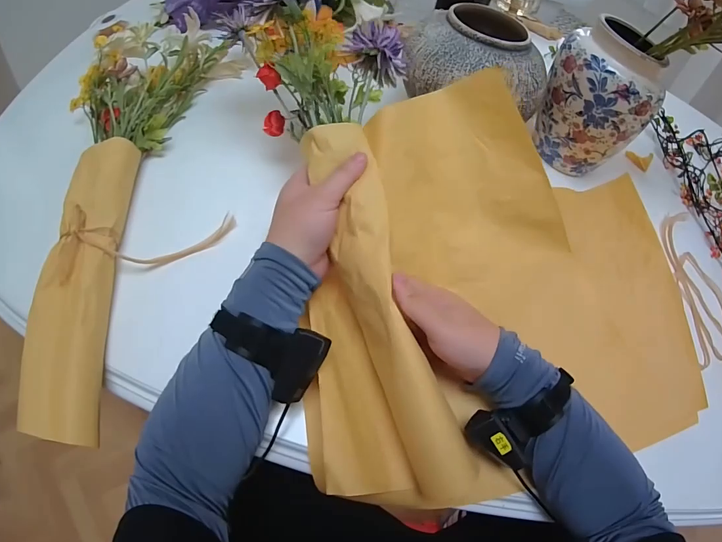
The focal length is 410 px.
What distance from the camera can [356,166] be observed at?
0.383 meters

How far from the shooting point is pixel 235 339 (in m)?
0.338

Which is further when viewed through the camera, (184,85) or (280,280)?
(184,85)

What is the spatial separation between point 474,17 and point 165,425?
0.581 metres

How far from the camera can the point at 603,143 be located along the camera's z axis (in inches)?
19.38

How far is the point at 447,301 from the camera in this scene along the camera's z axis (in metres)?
0.351

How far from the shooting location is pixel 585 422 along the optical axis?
1.031 feet

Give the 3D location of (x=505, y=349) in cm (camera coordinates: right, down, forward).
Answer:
(12.7, 6.9, 33.5)

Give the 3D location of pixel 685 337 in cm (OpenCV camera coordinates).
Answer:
(44.9, 9.0, 42.3)

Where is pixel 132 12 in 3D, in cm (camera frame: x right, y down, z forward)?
(-58.4, -64.7, 73.9)

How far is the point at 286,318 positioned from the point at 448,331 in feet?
0.475

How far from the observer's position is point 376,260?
0.358 metres

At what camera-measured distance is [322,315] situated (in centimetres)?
41.1

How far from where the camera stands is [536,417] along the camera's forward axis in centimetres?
33.0

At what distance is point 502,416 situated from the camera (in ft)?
1.124

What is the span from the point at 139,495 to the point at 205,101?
22.69 inches

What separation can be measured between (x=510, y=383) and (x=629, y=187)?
1.382ft

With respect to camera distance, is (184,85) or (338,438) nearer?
(338,438)

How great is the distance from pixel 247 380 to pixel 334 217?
169 millimetres

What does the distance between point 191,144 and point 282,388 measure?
39.7cm
